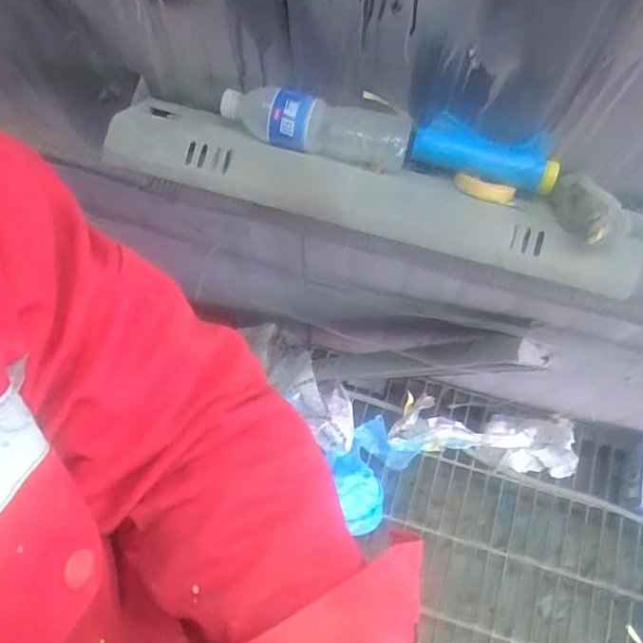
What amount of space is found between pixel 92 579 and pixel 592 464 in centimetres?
140.5

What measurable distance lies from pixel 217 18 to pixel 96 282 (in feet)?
1.54

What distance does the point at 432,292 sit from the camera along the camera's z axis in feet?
3.17

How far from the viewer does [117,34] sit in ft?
2.23

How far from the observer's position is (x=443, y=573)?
1543 mm

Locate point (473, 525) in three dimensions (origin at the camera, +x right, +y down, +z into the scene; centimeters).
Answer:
(41.2, 55.4, 152.8)

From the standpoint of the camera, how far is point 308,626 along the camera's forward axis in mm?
261

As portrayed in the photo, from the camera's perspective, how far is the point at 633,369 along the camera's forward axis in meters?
1.00

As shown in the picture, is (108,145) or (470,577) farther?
(470,577)

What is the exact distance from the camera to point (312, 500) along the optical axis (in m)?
0.32

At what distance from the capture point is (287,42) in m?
0.64

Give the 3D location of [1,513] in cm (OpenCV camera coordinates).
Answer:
(-11.5, 6.9, 20.2)

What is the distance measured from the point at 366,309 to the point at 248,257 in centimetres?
25.0

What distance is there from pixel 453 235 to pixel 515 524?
3.876 feet

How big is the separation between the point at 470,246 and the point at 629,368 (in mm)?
571

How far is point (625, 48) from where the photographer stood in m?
0.48

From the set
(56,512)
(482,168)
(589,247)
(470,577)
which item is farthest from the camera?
(470,577)

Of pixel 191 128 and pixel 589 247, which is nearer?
pixel 589 247

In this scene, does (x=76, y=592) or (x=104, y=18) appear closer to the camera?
(x=76, y=592)

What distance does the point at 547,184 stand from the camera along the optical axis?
0.63 m

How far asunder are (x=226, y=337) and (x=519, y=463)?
1199mm

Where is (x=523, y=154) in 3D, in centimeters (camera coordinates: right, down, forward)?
(23.0, -19.0, 64.2)

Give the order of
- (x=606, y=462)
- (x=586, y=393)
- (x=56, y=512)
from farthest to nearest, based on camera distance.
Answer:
(x=606, y=462) → (x=586, y=393) → (x=56, y=512)
